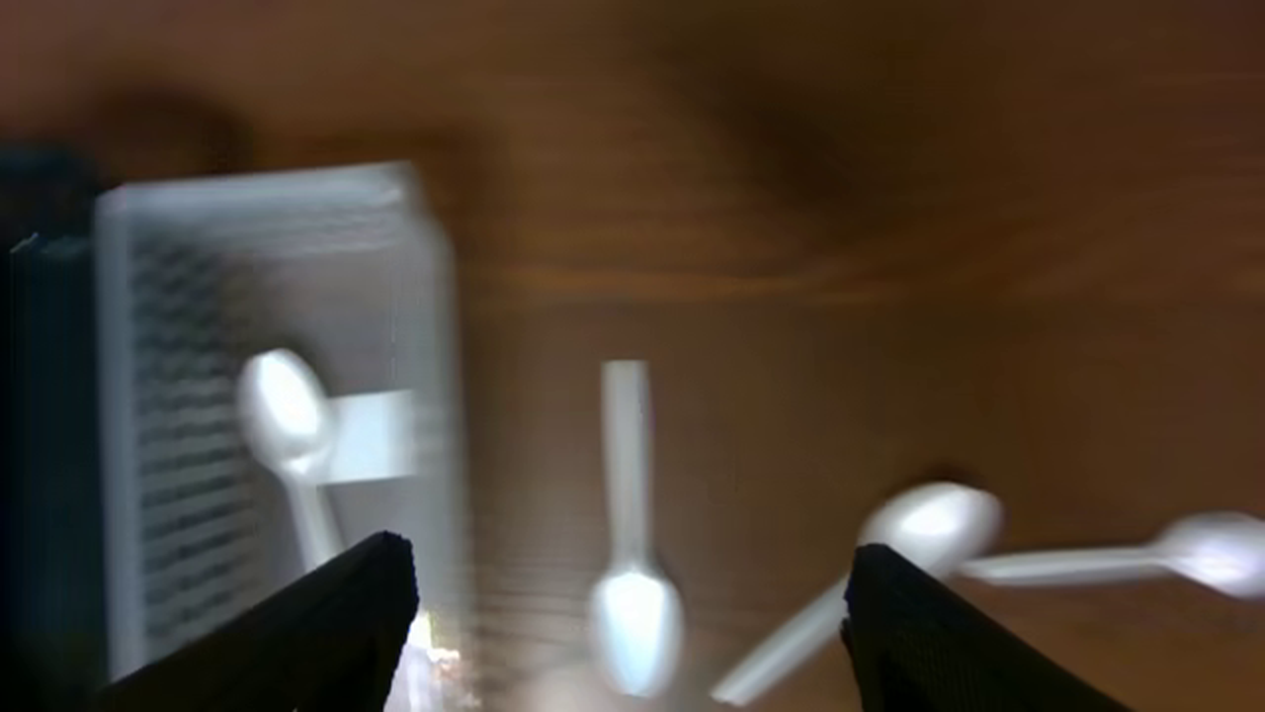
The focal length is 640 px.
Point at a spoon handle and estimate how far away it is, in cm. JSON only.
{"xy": [625, 384], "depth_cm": 34.1}
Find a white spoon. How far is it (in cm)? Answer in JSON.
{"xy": [1210, 550], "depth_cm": 33.2}
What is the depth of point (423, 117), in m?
0.349
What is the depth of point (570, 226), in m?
0.345
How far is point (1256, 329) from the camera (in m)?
0.337
